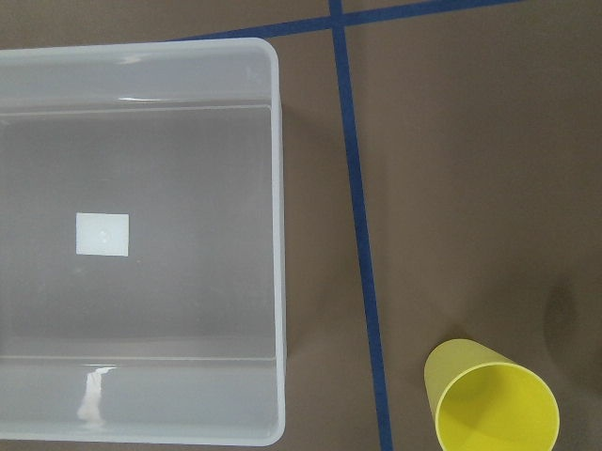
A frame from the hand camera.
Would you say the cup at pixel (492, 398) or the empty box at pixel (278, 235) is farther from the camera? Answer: The cup
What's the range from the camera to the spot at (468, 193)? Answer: 0.342 metres
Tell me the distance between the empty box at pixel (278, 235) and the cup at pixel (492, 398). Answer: 0.210 metres
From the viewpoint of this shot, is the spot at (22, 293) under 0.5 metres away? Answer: Yep
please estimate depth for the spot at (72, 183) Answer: 0.359 metres
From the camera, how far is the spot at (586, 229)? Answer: 0.337 metres
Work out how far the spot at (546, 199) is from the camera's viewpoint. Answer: 0.338 metres
